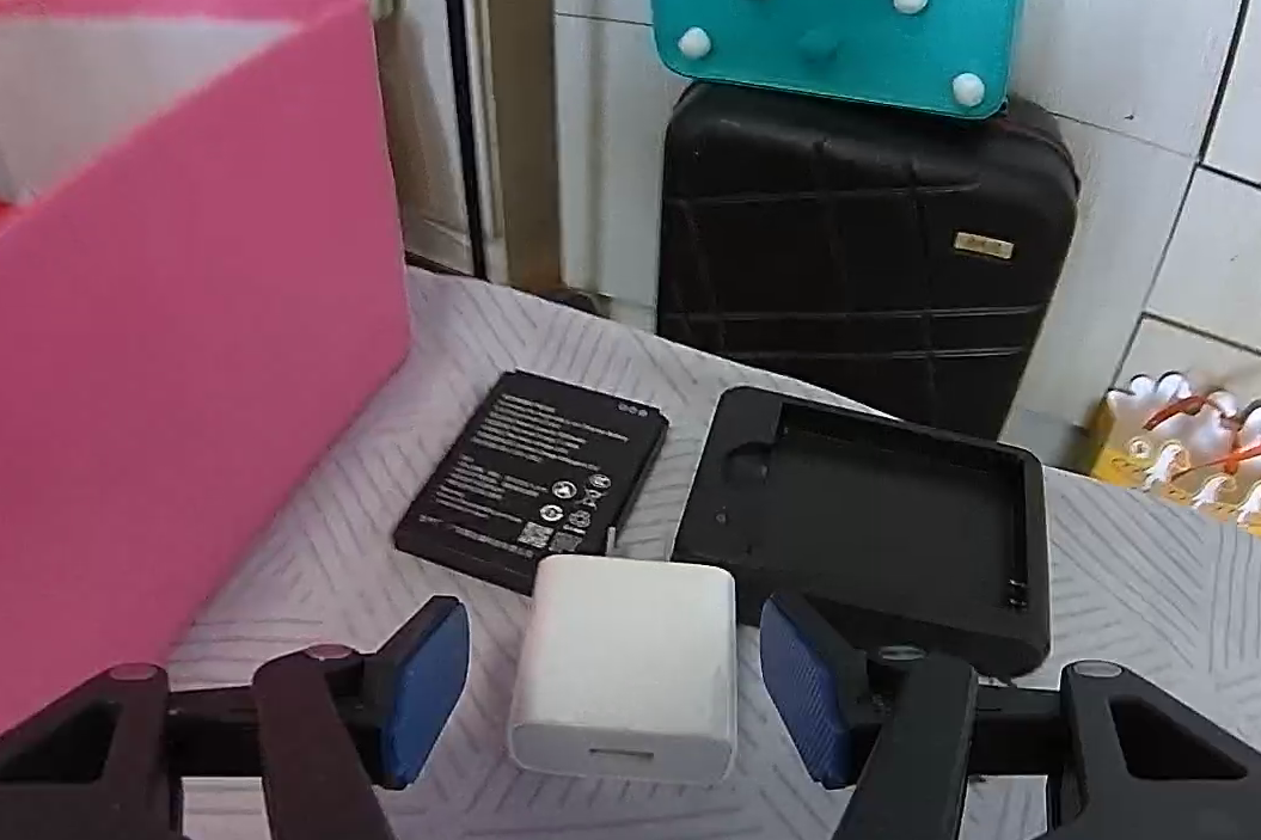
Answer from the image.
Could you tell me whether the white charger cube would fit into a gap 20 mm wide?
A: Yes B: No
B

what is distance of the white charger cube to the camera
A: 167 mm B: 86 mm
A

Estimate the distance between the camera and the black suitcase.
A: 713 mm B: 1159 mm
A

